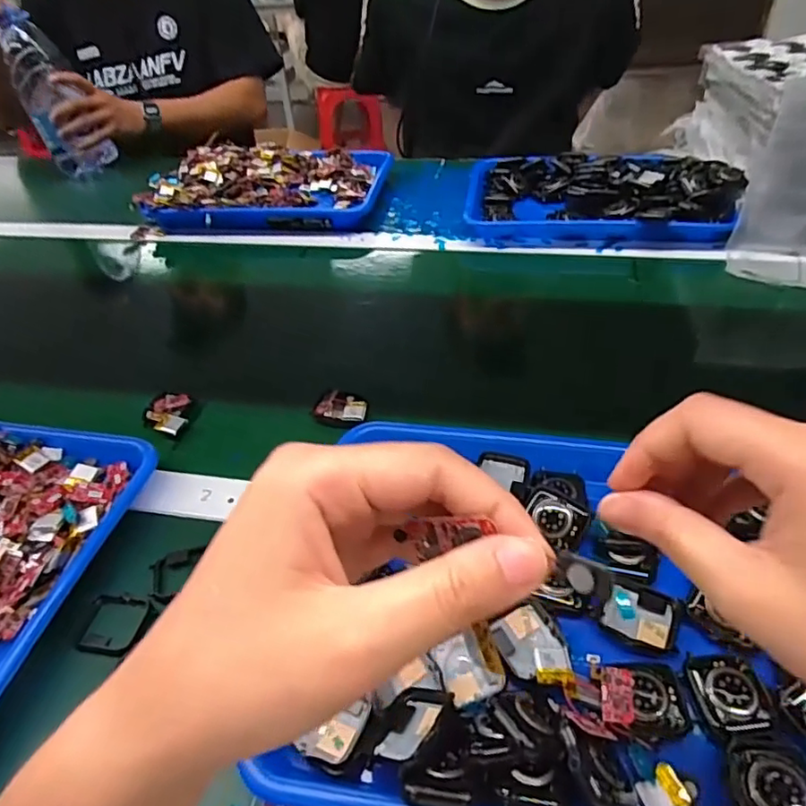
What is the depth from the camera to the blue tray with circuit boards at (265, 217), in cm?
86.0
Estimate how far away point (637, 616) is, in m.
0.333
